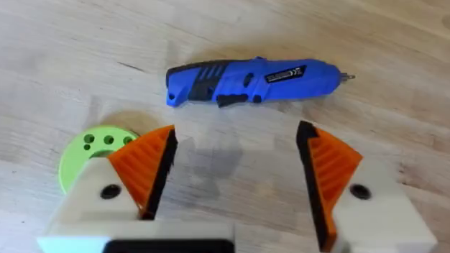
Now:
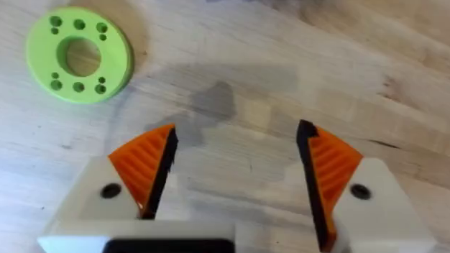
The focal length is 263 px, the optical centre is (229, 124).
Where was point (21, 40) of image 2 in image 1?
[57, 156]
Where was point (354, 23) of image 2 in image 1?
[356, 117]
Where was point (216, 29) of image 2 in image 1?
[228, 132]
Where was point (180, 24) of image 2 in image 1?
[197, 131]
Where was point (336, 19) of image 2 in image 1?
[338, 115]
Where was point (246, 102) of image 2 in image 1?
[262, 199]
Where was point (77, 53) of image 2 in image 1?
hidden
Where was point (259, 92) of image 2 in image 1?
[274, 188]
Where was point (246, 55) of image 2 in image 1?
[259, 154]
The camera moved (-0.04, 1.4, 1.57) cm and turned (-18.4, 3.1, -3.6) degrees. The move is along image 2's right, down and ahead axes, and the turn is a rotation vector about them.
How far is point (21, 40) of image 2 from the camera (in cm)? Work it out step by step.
Same point in image 1: (57, 156)
Lens distortion: small
Without the rotation = (57, 156) rotated by (18.4, -3.1, 3.6) degrees = (33, 58)
Disparity in y = 58 - 40 = 18 px
Pixels from centre = 58 - 124 = -66 px
Depth = (focal length × move down - pixels from centre × move ahead) / disparity = (263 × 1.4 - (-66) × 1.57) / 18 = (368.2 - (-103.62)) / 18 = 471.82 / 18 = 26.2 cm
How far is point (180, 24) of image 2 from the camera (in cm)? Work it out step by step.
Same point in image 1: (197, 131)
Lens distortion: small
Without the rotation = (197, 131) rotated by (18.4, -3.1, 3.6) degrees = (183, 41)
Disparity in y = 41 - 24 = 17 px
Pixels from centre = 41 - 124 = -83 px
Depth = (focal length × move down - pixels from centre × move ahead) / disparity = (263 × 1.4 - (-83) × 1.57) / 17 = (368.2 - (-130.31)) / 17 = 498.51 / 17 = 29.3 cm
